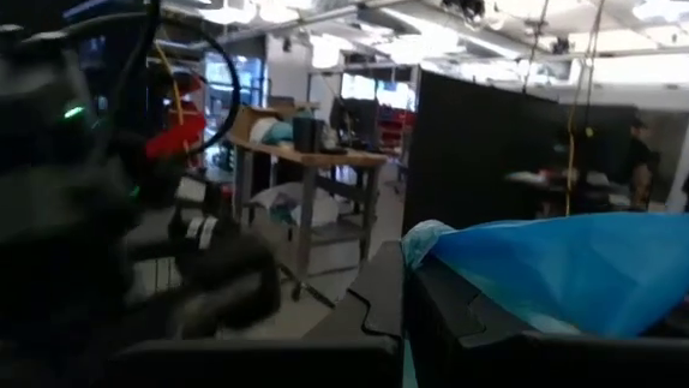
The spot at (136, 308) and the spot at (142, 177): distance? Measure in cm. 11.8
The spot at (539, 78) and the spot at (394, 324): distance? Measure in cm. 599.6
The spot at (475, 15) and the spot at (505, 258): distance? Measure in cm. 543.8
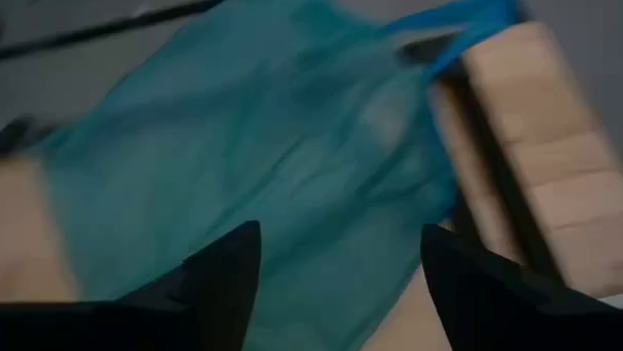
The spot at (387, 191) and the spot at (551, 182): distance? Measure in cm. 18.1
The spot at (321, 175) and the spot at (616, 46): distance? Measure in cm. 39.9
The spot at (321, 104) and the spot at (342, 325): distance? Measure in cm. 20.5
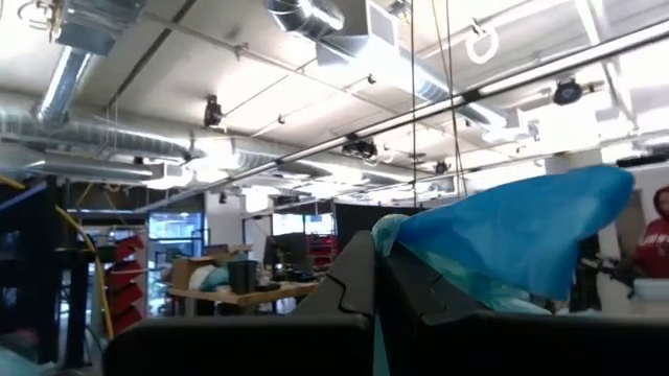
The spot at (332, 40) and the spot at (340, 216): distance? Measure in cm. 171.8
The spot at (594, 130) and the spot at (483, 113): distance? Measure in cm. 133.9
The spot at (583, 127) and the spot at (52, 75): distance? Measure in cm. 546.4
